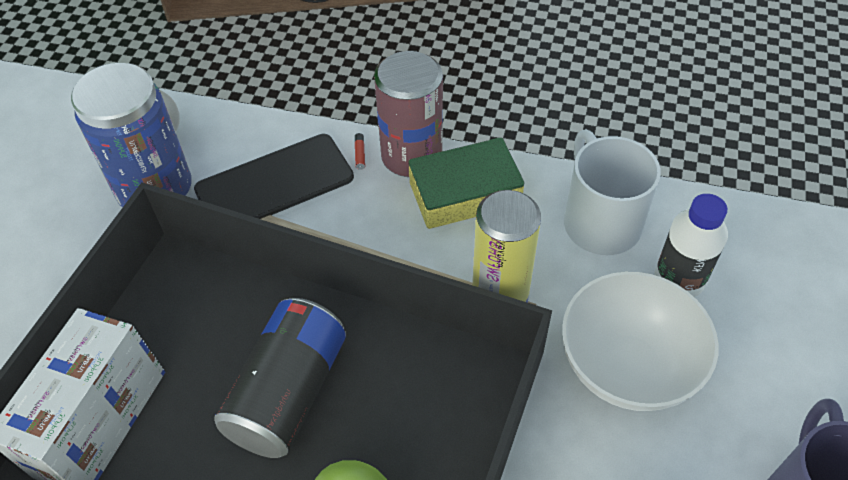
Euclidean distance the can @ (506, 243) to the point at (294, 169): 30.2 cm
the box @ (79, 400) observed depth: 64.2 cm
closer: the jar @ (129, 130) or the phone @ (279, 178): The jar
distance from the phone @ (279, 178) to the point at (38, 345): 28.8 cm
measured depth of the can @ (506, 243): 66.9 cm
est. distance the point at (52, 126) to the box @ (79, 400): 41.3 cm
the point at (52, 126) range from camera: 93.4 cm
